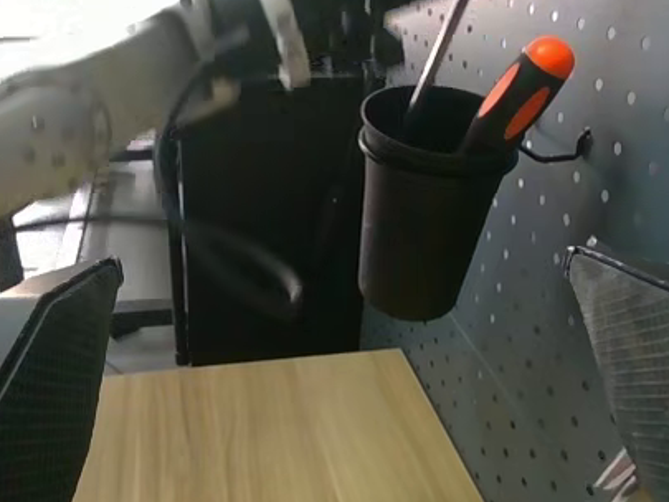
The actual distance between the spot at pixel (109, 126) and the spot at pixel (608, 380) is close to 22.0 cm.
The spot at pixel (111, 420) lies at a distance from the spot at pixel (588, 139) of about 42.5 cm.
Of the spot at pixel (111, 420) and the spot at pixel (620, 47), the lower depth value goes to the spot at pixel (620, 47).
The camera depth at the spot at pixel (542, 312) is 42.1 cm.
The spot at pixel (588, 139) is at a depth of 35.2 cm.
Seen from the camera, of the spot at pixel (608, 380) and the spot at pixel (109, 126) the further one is the spot at pixel (109, 126).
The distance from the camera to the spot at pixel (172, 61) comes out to 26.2 cm.
